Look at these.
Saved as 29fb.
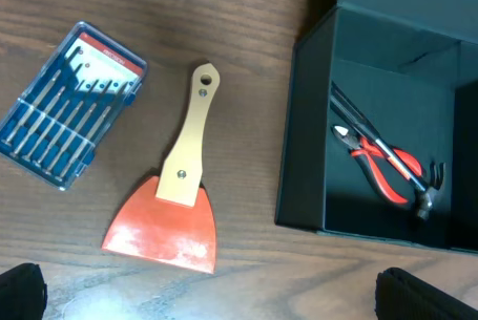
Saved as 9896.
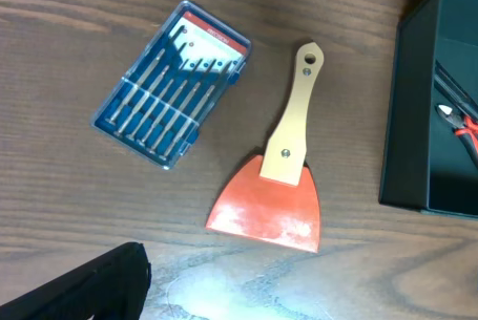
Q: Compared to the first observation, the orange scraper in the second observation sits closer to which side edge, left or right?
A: right
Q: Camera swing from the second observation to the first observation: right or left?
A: right
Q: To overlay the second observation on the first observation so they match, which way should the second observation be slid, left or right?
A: left
